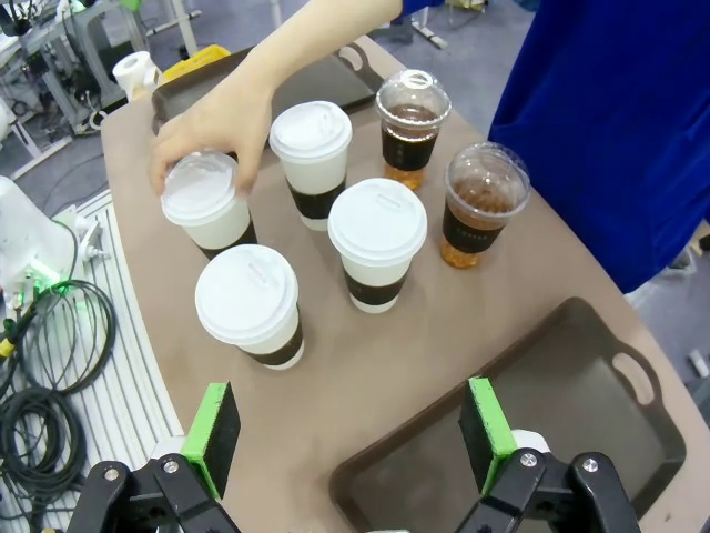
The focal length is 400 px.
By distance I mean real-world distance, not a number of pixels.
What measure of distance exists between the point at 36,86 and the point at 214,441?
309.9cm

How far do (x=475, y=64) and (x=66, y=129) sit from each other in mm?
2549

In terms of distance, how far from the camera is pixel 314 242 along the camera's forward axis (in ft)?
1.753

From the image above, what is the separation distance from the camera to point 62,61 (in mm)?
1595

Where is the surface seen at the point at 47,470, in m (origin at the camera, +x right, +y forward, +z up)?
(-0.533, 0.487, -0.335)

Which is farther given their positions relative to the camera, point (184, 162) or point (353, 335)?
point (353, 335)

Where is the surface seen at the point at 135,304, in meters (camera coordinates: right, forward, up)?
(-0.397, 0.652, -0.052)

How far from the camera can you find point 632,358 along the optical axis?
0.422 meters

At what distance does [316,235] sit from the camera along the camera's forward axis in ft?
1.770

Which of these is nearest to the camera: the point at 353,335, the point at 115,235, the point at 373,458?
the point at 373,458

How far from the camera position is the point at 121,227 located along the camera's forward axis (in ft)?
1.823

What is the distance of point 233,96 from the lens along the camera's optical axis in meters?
0.328

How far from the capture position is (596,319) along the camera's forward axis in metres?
0.451

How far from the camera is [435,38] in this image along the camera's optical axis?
7.197ft

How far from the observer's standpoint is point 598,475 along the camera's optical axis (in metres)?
0.079

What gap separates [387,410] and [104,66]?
240.5 centimetres

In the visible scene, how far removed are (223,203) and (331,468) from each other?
29.8 centimetres

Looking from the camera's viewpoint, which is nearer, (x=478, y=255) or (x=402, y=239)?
(x=402, y=239)

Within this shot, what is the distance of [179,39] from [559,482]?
10.243ft

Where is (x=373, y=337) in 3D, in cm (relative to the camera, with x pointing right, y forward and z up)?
(2.1, 47.4, -7.2)

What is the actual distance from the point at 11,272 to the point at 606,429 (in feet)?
3.347

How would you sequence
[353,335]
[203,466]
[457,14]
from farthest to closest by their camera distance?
1. [457,14]
2. [353,335]
3. [203,466]

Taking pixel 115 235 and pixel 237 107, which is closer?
pixel 237 107
